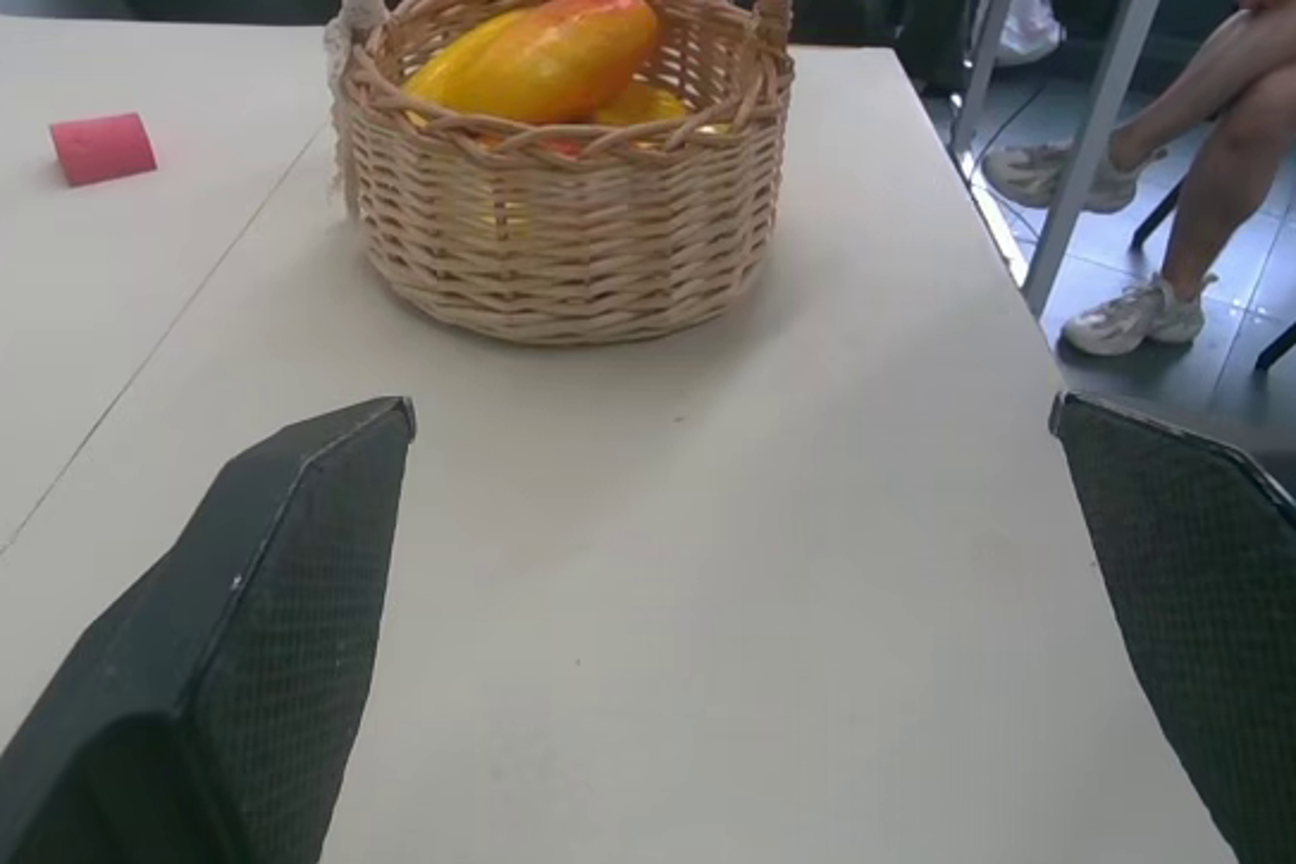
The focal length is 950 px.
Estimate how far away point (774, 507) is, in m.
0.342
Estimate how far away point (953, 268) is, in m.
0.485
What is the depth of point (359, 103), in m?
0.379
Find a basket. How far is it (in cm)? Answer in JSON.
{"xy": [528, 235], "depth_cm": 36.3}
